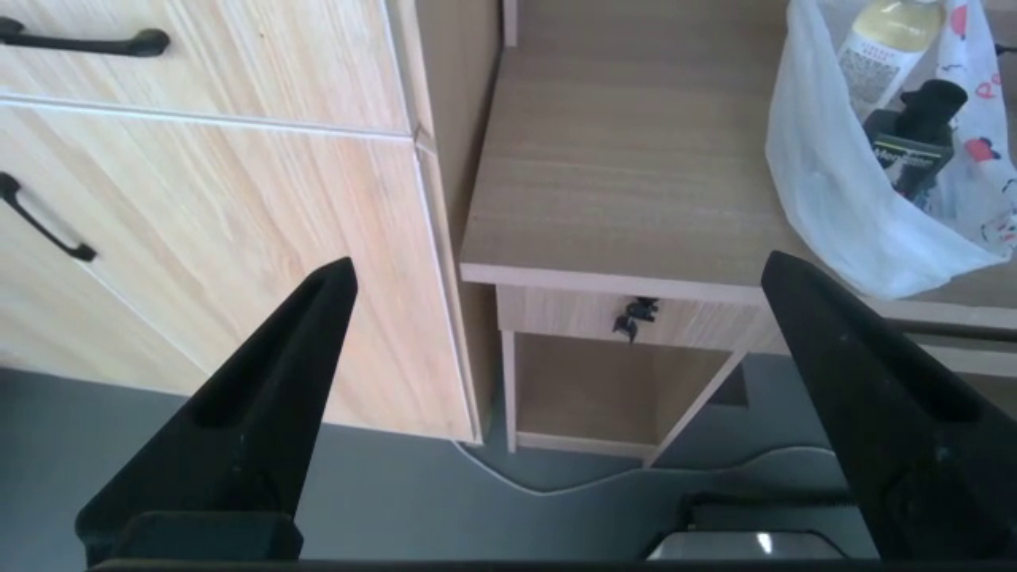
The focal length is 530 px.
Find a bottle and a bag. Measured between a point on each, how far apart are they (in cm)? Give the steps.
Bottle: at (898, 24), depth: about 43.5 cm
Bag: at (898, 247), depth: about 39.5 cm
Gap in the image plane: about 19.1 cm
Depth gap = 43.5 - 39.5 = 4.0 cm
Total distance = sqrt(gap in the image plane^2 + depth gap^2) = sqrt(19.1^2 + 4.0^2) = 19.5 cm
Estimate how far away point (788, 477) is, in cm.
108.0
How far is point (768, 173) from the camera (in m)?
0.538
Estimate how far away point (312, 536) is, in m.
1.021
